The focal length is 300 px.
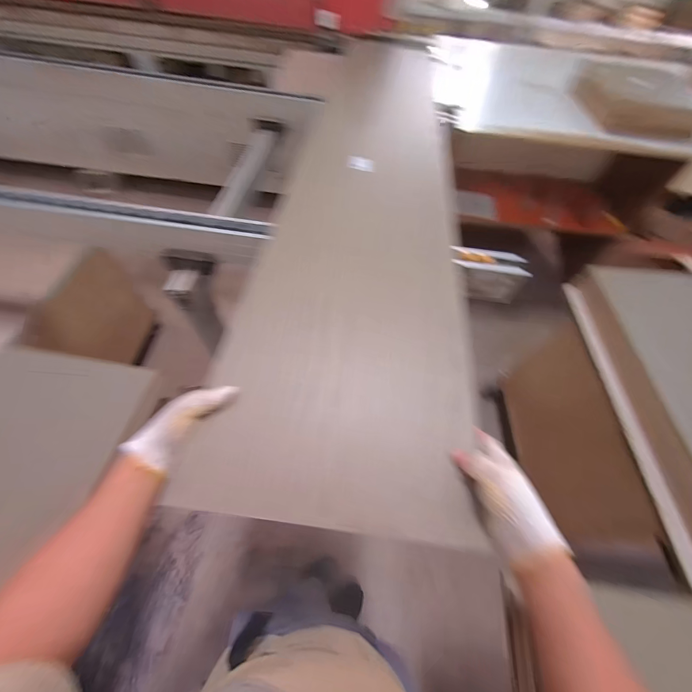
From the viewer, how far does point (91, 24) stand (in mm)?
1365

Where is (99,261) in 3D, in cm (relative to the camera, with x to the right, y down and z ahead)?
(-98.2, -33.7, 120.9)

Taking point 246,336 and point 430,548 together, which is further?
point 430,548

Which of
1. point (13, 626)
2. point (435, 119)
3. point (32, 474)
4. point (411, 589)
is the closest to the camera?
point (13, 626)

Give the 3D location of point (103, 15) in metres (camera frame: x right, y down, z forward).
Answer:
(-1.080, -1.472, 1.350)

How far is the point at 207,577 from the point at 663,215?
265.0 cm

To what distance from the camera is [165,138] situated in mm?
1758

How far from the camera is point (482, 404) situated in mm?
1424

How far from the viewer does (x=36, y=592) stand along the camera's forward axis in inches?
11.28

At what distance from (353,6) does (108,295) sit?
5.090 ft

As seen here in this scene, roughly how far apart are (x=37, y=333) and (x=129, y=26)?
1.469 meters

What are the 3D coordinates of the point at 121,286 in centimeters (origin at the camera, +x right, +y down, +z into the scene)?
(-96.5, -25.5, 130.2)

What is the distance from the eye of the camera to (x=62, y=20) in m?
1.315

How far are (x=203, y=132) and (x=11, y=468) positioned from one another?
6.364ft

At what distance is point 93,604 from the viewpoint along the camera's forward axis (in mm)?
311

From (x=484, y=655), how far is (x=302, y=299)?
1.207 metres

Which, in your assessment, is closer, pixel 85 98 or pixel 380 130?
pixel 380 130

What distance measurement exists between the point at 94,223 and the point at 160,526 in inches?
47.64

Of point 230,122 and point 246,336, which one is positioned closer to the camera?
point 246,336

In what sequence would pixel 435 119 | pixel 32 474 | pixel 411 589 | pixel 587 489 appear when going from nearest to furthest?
pixel 587 489 → pixel 435 119 → pixel 411 589 → pixel 32 474

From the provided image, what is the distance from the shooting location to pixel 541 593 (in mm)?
314

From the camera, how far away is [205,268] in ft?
2.457

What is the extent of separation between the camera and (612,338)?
2.793 feet
